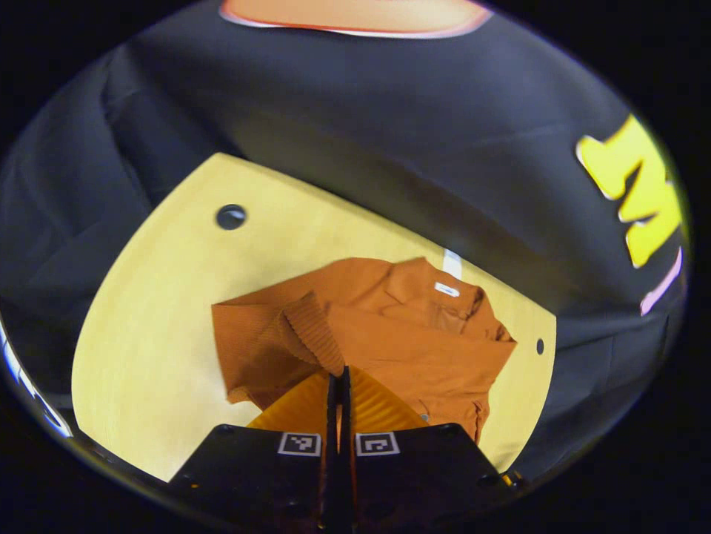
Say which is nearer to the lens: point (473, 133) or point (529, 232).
Point (473, 133)
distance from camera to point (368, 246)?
15.3 in
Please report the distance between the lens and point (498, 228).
11.1 in
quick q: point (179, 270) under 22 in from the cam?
Yes
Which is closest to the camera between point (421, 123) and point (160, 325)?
Point (421, 123)
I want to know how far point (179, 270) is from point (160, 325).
3.8 in
